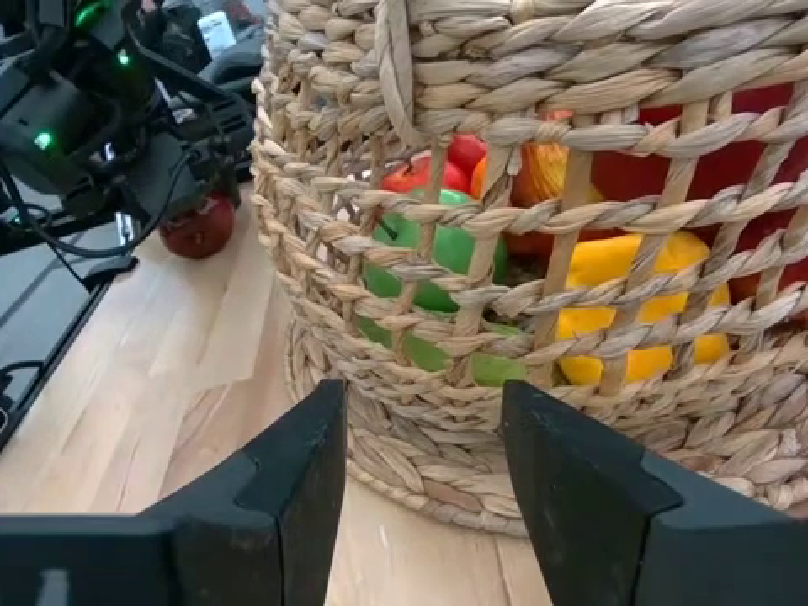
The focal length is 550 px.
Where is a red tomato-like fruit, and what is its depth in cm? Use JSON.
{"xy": [194, 233], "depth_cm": 56.1}
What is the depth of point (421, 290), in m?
0.19
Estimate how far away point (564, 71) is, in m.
0.12
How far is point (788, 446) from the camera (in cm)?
22.9
